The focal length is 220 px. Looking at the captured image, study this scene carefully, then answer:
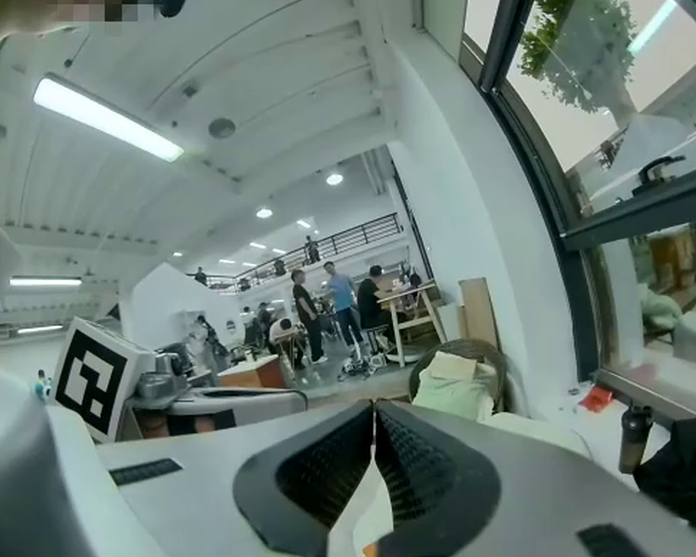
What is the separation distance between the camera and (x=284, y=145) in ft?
7.14

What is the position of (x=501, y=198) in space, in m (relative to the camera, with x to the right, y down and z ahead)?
(0.637, -0.351, 0.757)

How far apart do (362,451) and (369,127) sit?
2.66 meters

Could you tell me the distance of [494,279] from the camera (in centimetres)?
91.0

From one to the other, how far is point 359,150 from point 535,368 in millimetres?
2401

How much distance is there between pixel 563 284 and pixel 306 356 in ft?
11.21

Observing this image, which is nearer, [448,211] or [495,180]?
[495,180]

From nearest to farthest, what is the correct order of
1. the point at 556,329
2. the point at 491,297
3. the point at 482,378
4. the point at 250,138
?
the point at 556,329
the point at 482,378
the point at 491,297
the point at 250,138

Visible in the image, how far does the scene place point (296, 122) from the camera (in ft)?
6.29

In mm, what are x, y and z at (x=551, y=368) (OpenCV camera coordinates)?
(880, 385, 652)

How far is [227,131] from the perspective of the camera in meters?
1.36

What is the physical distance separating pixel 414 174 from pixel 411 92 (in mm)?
1042

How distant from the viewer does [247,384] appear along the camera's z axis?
2050mm

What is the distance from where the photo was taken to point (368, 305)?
277.0cm

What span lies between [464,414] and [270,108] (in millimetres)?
2582

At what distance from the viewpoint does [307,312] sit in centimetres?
317.7

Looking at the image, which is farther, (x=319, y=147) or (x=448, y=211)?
(x=319, y=147)

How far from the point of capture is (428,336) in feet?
8.80

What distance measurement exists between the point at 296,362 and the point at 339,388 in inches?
56.02

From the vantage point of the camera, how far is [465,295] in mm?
1536

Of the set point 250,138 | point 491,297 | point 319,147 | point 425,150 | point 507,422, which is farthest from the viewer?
point 319,147

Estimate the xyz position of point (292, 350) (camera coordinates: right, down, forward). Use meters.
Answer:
(-0.907, 1.141, 3.322)

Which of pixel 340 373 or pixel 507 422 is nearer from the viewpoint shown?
pixel 507 422
